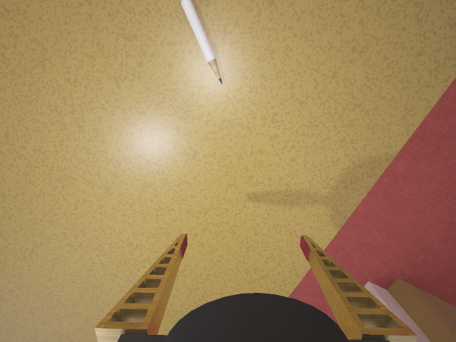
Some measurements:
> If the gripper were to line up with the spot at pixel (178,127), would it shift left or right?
left
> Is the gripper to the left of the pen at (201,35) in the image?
No.
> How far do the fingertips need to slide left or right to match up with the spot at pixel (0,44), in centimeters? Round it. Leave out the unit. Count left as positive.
26
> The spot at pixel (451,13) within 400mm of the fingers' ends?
Yes.
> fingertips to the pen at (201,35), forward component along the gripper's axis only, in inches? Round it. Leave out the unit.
3
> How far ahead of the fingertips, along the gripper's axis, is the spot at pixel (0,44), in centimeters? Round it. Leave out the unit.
10
